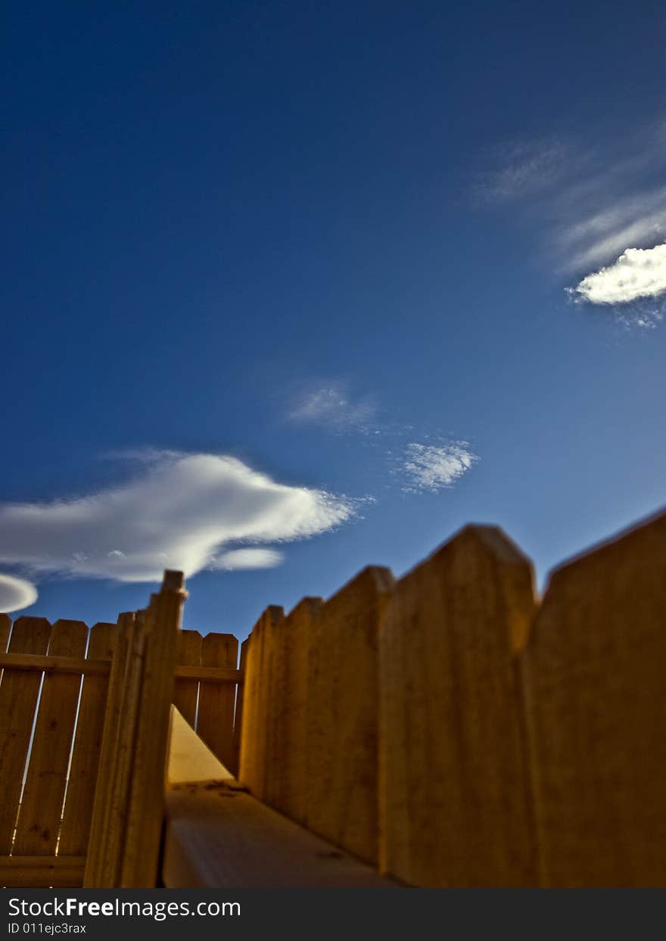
In reality, the weathered wood plank at pixel 456,718 is 11.7 cm wide.
